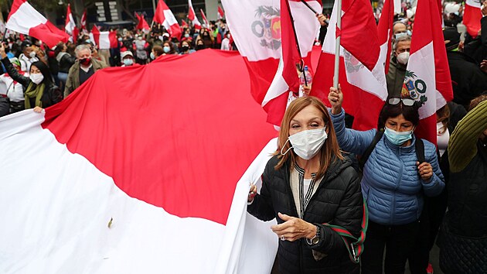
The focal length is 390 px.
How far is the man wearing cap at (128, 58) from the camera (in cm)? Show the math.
Opposite edges: (127, 50), (127, 65)
True span: about 28.1 cm
Span in the image = 65 - 50 = 15 px
Distance from the camera = focal length * true span / span in the image = 390 * 28.1 / 15 = 730.6 cm
